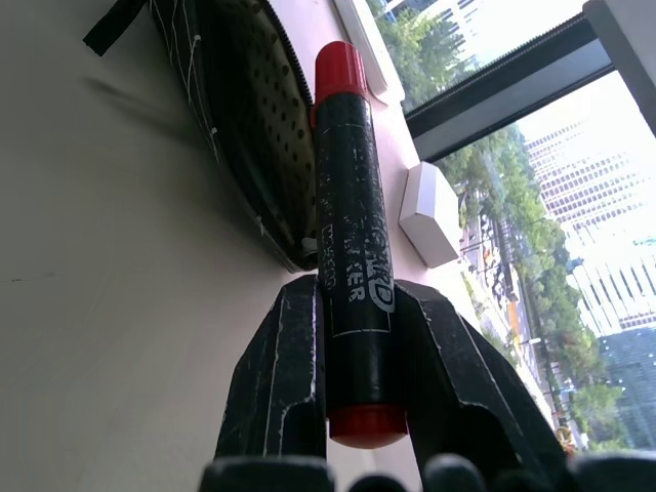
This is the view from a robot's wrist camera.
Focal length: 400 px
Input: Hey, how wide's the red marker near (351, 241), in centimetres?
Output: About 1.7 centimetres, judging by the image.
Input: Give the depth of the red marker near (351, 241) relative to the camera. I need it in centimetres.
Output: 9.1 centimetres.
